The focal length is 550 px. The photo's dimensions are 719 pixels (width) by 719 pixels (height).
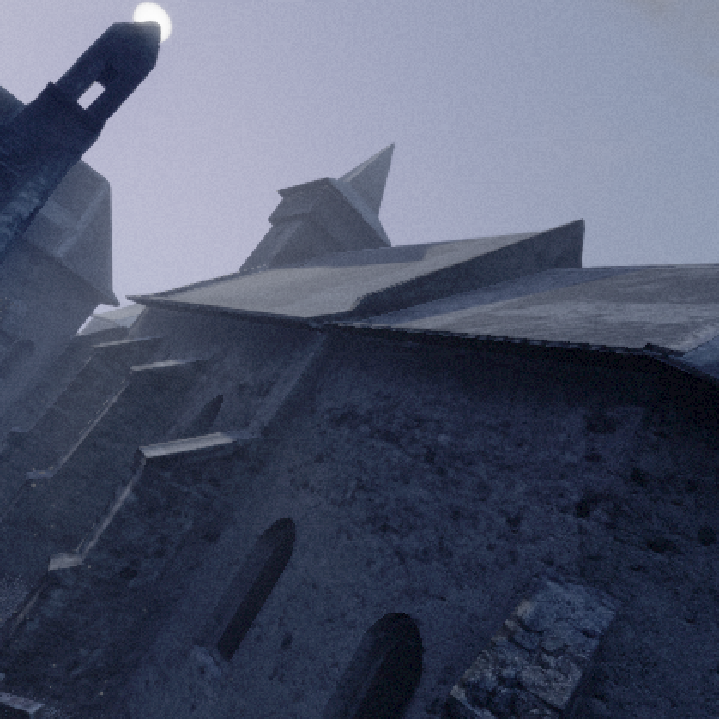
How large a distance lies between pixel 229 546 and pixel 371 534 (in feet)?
10.1

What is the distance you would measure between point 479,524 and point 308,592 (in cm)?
256

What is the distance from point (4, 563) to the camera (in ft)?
38.1

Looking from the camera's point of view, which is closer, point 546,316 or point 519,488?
point 519,488

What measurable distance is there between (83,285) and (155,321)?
27.4ft

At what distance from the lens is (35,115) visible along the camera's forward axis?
1435 cm

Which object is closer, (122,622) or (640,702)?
(640,702)

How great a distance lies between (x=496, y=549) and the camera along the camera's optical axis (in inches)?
209

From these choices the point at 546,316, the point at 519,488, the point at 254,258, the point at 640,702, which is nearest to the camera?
the point at 640,702

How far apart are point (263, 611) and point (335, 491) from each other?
176 cm

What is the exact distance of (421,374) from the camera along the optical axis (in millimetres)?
7830

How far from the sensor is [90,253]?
83.5ft

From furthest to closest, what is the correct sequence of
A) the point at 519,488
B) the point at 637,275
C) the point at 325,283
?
the point at 325,283 > the point at 637,275 > the point at 519,488

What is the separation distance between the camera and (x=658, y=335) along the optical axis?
579 centimetres

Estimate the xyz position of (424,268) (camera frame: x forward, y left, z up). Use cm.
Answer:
(1293, -161, 214)

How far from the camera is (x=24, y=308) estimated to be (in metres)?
23.2

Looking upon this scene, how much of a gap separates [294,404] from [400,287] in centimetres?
303

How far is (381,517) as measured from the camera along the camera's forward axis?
674 cm

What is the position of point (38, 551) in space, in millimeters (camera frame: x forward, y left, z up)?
(11880, 6324, -3881)

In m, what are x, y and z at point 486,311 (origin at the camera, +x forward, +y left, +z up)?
(8.94, -2.15, 0.79)

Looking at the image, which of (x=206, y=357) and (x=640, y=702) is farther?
(x=206, y=357)

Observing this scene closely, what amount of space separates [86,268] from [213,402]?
16.4m

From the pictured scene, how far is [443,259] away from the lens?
1356 cm
